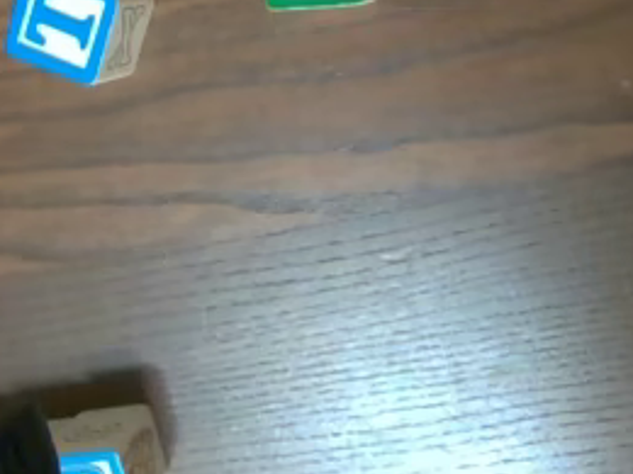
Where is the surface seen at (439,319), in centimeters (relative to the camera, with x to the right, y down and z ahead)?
(4.4, 2.9, 28.2)

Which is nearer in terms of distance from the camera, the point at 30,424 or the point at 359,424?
the point at 30,424

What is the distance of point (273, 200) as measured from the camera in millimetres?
279

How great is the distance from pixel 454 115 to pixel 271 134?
0.06 m

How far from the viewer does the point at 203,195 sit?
283 millimetres

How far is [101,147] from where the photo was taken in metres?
0.28

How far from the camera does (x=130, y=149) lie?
0.28 metres

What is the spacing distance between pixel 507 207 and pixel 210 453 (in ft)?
0.48

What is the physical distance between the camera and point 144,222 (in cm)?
29.1

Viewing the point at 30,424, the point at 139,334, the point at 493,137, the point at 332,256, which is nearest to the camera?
the point at 30,424

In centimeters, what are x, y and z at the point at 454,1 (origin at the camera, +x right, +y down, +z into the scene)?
(4.5, -7.6, 24.6)

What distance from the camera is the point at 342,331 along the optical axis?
29.0 cm

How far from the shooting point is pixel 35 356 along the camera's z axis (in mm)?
316

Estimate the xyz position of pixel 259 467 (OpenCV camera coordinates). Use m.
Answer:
(-0.020, 0.087, 0.314)

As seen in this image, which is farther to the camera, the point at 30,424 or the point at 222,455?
the point at 222,455

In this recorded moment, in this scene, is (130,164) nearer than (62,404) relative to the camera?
Yes

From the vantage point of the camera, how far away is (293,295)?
0.29m

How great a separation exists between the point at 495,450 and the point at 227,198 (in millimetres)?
134

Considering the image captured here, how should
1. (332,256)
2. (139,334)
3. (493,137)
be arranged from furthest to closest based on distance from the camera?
(139,334)
(332,256)
(493,137)

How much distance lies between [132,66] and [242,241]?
0.233 ft

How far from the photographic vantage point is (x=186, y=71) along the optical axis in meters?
0.27

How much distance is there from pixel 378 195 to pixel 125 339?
111mm

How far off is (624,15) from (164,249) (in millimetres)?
178
